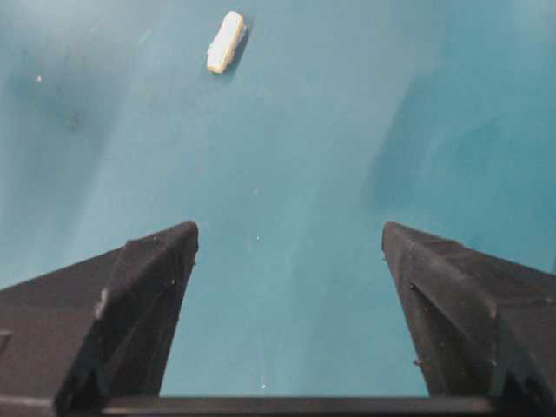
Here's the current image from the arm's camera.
Q1. Which is the far one, the spot at pixel [364, 53] or the spot at pixel [478, 327]?
A1. I think the spot at pixel [364, 53].

Q2. distance from the rod located at [226, 41] to the spot at pixel [478, 327]?
A2. ~18.2 centimetres

Q3. Determine whether the rod located at [226, 41] is positioned at a distance of less than 14 centimetres from the camera. True or false?
A3. False.

Q4. Quick one: how much further out is the spot at pixel [335, 380] than the spot at pixel [17, 352]?
A4. 15.9 centimetres behind.

Q5. How far does the camera sit from the spot at pixel [237, 326]?
A5. Close to 24.0 centimetres.

Q6. The spot at pixel [119, 88] vs the spot at pixel [468, 287]: is the first one nearer the camera? True or false?
A6. False.

